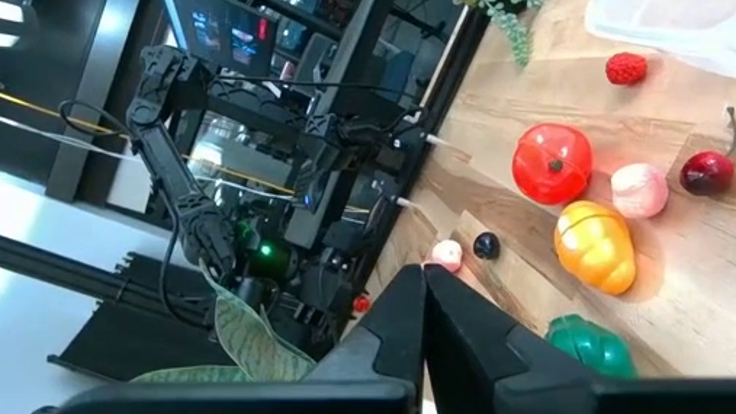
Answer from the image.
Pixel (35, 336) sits 117 in from the camera.
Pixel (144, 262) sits 142 in from the camera.
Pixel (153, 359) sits 120 in from the camera.
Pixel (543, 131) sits 14 in from the camera.
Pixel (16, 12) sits 83 in from the camera.
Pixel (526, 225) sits 16 in from the camera.
